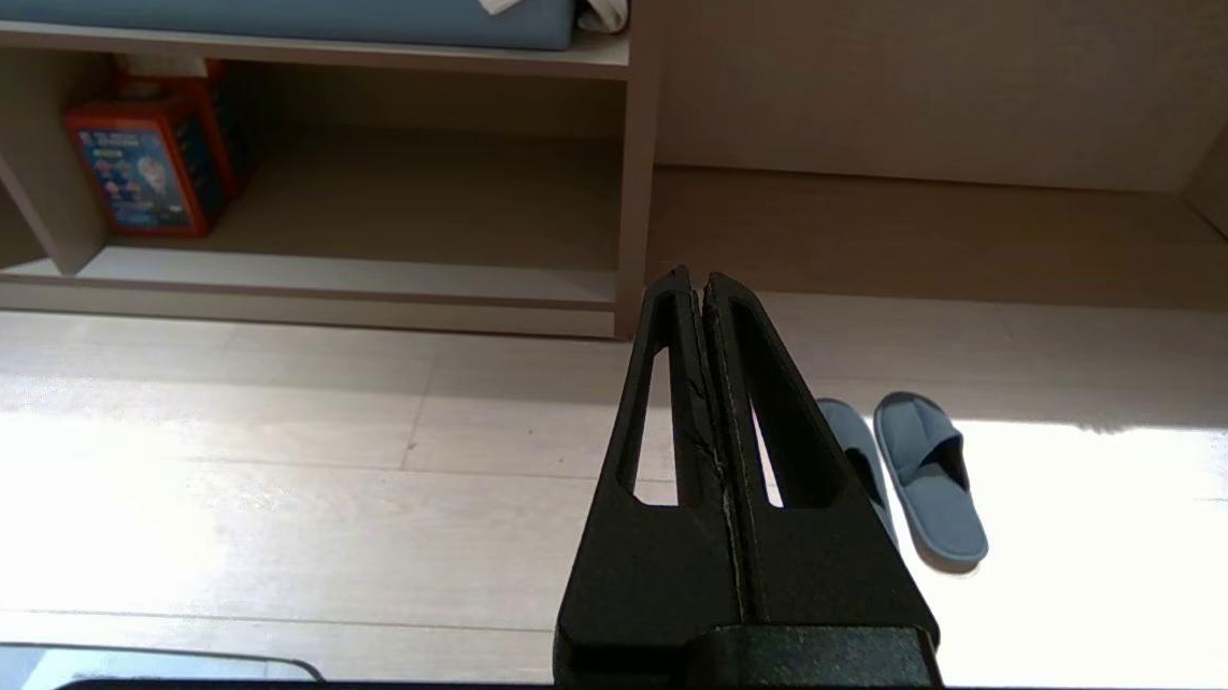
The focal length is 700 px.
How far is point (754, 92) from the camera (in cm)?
134.4
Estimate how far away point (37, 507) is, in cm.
79.4
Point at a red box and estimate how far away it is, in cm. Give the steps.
Pixel: (138, 128)
Opposite edges: (119, 87), (181, 236)
Span in the image = √((181 − 119)² + (236 − 87)²) = 161 px
True span ≈ 22.4 cm
Depth = focal length × true span ÷ span in the image = 700 × 22.4 ÷ 161 = 97.4 cm
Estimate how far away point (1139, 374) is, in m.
1.07
